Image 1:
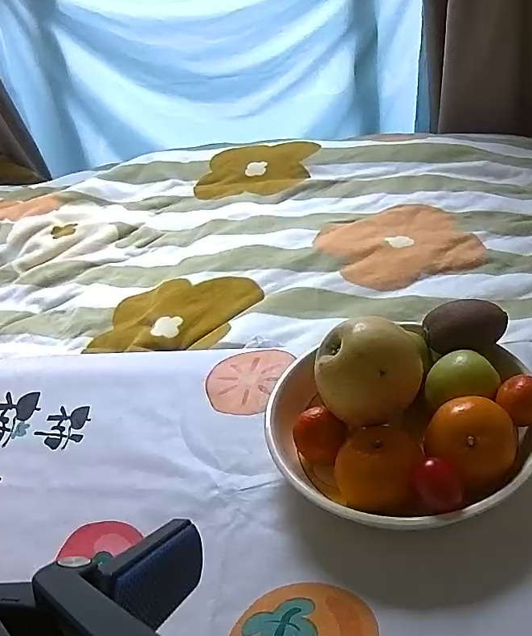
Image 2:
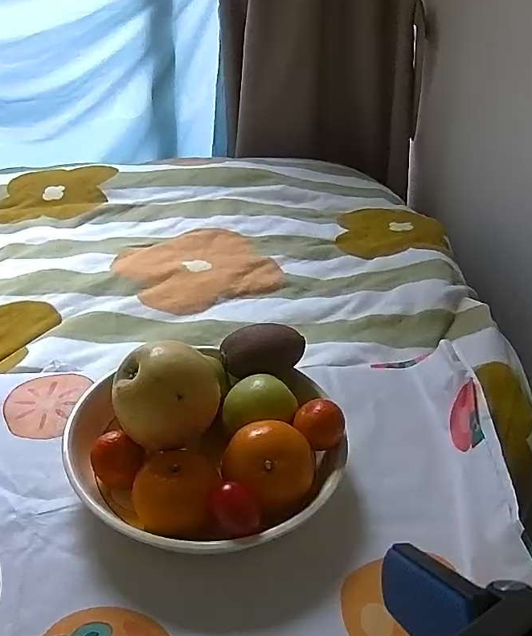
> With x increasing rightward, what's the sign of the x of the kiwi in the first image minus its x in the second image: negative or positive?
positive
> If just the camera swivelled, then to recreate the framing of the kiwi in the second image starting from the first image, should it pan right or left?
right
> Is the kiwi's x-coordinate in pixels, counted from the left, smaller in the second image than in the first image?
yes
